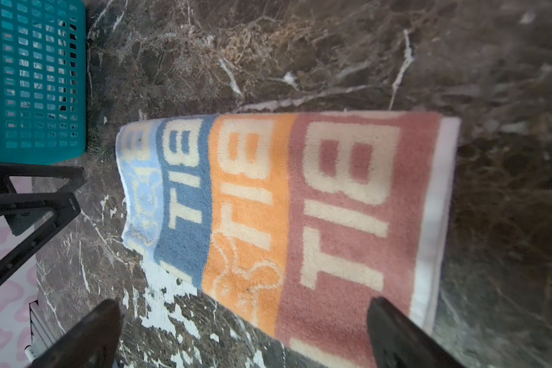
[request] Under 8 inches from my fingertips to the teal basket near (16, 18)?
(A) No
(B) Yes
[reply] (A) No
[request] Checking alignment with the striped towel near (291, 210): does the arm go left or right?
(A) right
(B) left
[reply] (A) right
[request] Would the striped towel remain out ahead of the end effector after it moves 3.3 inches forward?
(A) Yes
(B) No
[reply] (B) No
